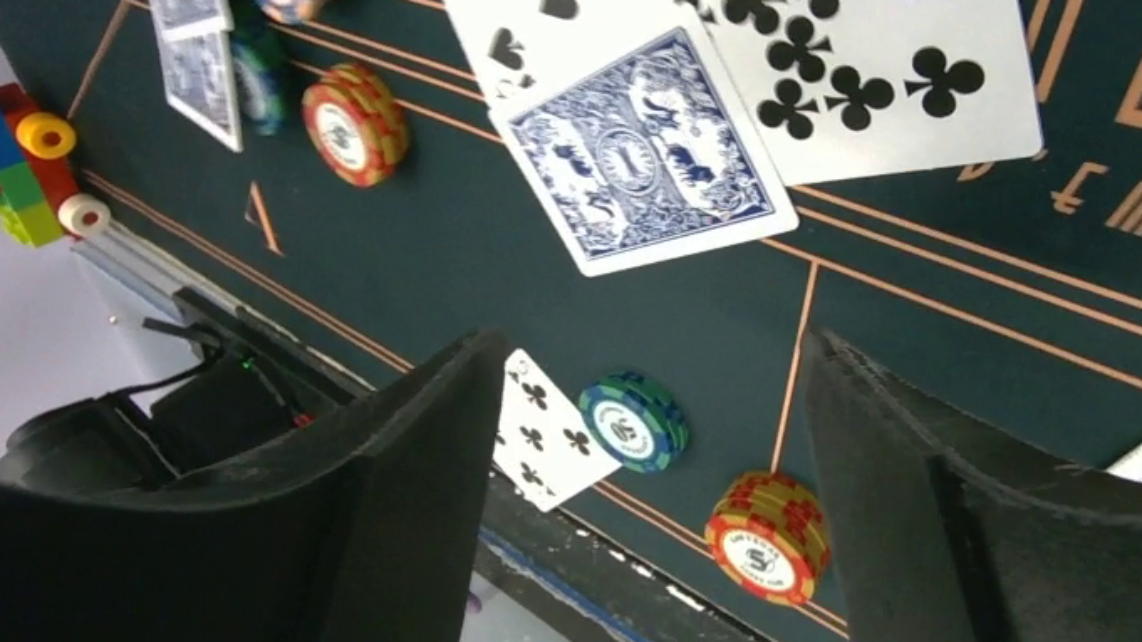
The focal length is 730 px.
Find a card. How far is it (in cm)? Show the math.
Position in the image: (636, 144)
Opposite edges: (592, 64), (692, 252)
Apparent size = √((692 - 592)² + (252 - 64)²) = 213 px
Real size ≈ 6.0 cm
Depth = focal length × real size / apparent size = 730 × 6.0 / 213 = 20.6 cm
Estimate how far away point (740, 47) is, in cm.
17.0
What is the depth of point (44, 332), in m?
0.616
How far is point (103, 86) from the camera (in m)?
0.405
